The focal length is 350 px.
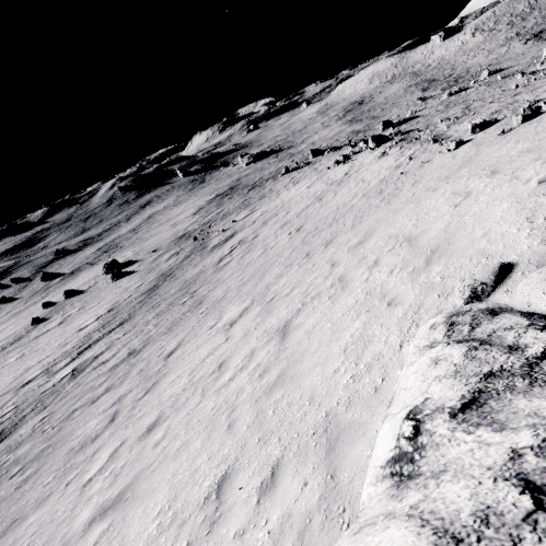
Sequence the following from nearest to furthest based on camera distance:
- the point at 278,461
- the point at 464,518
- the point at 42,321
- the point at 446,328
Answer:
the point at 464,518, the point at 446,328, the point at 278,461, the point at 42,321

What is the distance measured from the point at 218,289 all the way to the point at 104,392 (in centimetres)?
601

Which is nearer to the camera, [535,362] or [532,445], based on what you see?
[532,445]

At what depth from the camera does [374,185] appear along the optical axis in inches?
665

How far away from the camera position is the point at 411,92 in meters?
63.6

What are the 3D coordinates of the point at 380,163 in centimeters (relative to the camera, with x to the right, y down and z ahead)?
(692, -706, 2159)

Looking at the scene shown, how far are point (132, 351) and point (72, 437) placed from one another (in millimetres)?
4260

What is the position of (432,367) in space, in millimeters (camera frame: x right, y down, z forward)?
(1764, 1024, 3765)

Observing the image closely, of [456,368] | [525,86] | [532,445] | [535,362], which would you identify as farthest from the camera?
[525,86]

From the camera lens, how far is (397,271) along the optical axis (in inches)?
321

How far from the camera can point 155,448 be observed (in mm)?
8720

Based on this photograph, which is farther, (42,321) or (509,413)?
(42,321)

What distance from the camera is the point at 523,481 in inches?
83.0

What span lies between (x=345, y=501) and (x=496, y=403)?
2.48 meters

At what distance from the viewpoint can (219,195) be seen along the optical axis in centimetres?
5558

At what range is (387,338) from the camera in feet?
20.8

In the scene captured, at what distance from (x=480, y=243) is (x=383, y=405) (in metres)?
3.94

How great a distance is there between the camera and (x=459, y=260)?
6743mm

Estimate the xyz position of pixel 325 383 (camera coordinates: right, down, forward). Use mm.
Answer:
(1013, 2058, 6644)

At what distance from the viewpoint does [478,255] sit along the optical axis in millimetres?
6430

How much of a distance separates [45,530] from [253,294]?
8.24 metres

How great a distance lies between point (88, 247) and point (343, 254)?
6563 cm

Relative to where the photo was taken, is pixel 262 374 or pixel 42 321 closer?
pixel 262 374
